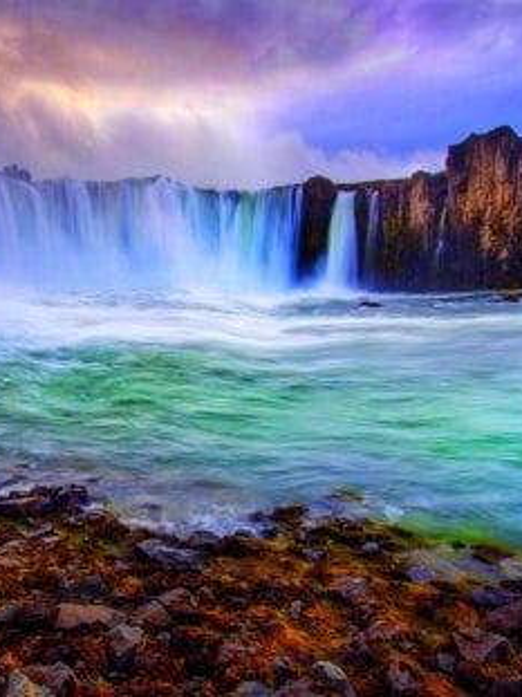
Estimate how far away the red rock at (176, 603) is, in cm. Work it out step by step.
Opposite edges: (157, 602), (199, 602)
Physical size ≈ 22.5 cm
Size in pixels = 199 − 157 = 42 px
Focal length ≈ 710 px
Depth = focal length × physical size / size in pixels = 710 × 22.5 / 42 = 380.4 cm
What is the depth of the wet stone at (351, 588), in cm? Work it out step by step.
Opposite edges: (328, 587), (368, 590)
Physical size ≈ 23.7 cm
Size in pixels = √((368 − 328)² + (590 − 587)²) = 40 px
Depth = focal length × physical size / size in pixels = 710 × 23.7 / 40 = 420.7 cm
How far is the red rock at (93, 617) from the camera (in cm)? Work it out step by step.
Opposite edges: (55, 616), (124, 616)
Physical size ≈ 34.4 cm
Size in pixels = 124 − 55 = 69 px
Depth = focal length × physical size / size in pixels = 710 × 34.4 / 69 = 354.0 cm
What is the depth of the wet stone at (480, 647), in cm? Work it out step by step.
Opposite edges: (454, 633), (505, 647)
Physical size ≈ 25.5 cm
Size in pixels = √((505 − 454)² + (647 − 633)²) = 53 px
Depth = focal length × physical size / size in pixels = 710 × 25.5 / 53 = 341.6 cm
